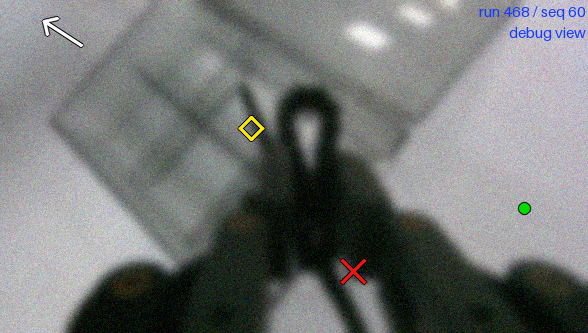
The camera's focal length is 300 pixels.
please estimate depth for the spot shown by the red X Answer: ~7.6 centimeters
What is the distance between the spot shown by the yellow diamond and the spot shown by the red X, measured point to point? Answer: ~14.8 centimeters
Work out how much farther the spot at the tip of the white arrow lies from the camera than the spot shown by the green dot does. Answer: ~12.7 centimeters
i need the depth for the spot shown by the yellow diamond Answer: ~20.7 centimeters
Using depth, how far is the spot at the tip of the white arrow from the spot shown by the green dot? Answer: ~42.2 centimeters
